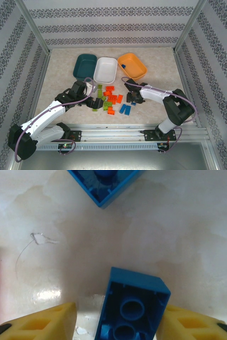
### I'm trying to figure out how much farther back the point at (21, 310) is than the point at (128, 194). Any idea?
Around 2.2 centimetres

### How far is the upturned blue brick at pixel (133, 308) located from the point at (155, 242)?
Around 4.1 centimetres

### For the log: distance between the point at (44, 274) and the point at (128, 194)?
Around 7.3 centimetres

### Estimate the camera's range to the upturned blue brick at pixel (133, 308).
Around 7.6 centimetres

